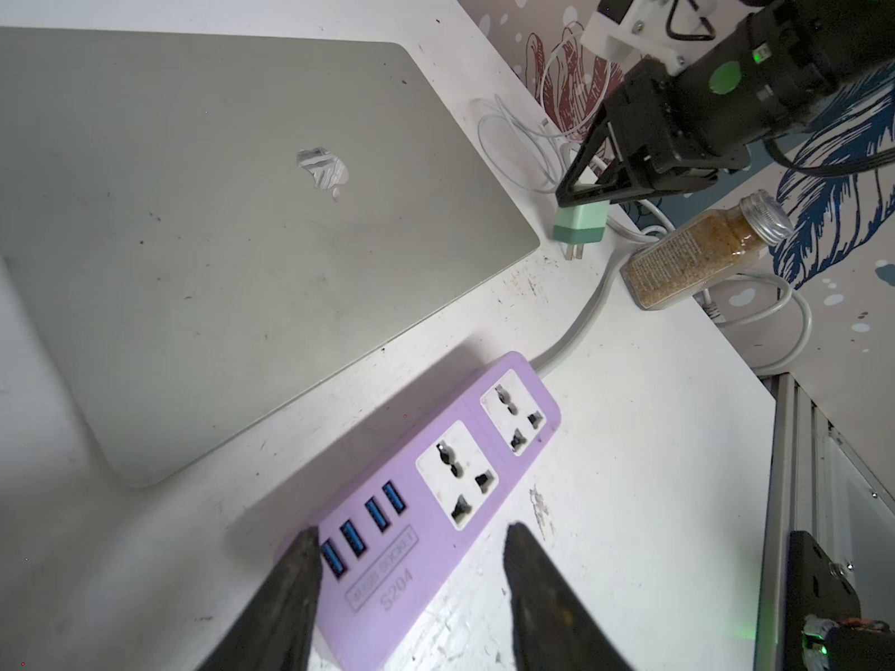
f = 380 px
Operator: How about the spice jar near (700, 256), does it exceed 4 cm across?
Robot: yes
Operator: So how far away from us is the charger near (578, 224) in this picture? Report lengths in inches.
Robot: It's 11.5 in away.
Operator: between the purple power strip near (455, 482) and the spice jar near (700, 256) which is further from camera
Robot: I'd go with the spice jar.
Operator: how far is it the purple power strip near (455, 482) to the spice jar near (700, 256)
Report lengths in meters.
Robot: Just about 0.297 m.
